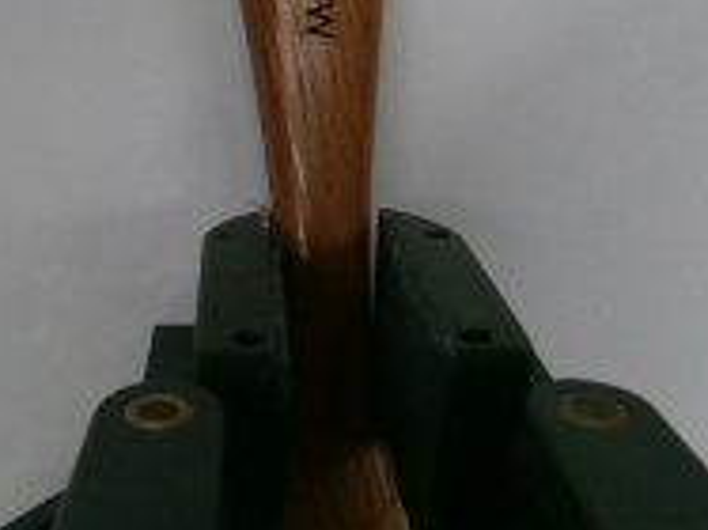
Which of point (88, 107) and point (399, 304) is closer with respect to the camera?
point (399, 304)

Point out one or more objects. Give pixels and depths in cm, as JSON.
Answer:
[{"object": "wooden spoon", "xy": [312, 5], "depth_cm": 8.5}]

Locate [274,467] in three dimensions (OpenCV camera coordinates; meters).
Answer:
(-0.008, 0.019, 0.078)

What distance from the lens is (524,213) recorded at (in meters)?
0.118

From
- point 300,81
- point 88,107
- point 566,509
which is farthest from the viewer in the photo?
point 88,107

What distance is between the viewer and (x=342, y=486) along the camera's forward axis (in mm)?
93

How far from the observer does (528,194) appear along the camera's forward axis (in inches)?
4.63

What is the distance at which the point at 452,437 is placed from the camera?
0.078 metres

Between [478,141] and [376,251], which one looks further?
[478,141]

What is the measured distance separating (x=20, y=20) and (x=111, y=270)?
3.6cm

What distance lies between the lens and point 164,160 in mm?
109

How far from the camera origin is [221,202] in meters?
0.111

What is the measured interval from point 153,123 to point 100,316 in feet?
0.089

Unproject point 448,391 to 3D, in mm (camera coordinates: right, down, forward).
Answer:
(8, 11, 76)

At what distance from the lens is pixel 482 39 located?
0.115m

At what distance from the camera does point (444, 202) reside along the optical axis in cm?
11.6

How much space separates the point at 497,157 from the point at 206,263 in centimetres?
4.8
